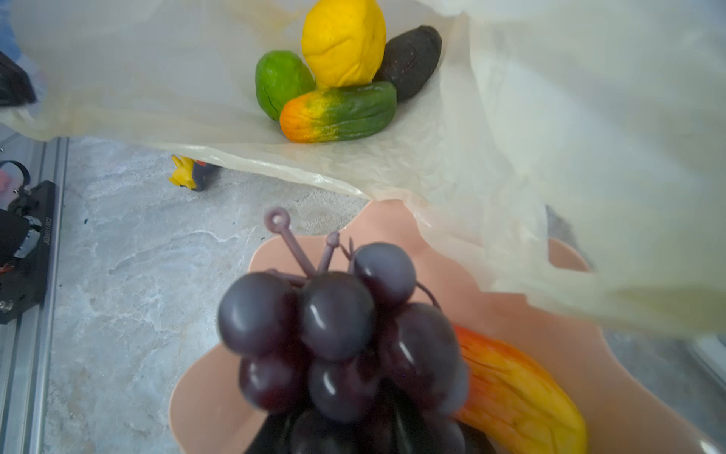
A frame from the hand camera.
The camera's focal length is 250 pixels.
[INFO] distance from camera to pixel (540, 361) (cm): 14.3
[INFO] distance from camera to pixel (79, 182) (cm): 38.6
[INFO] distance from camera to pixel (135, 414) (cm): 22.4
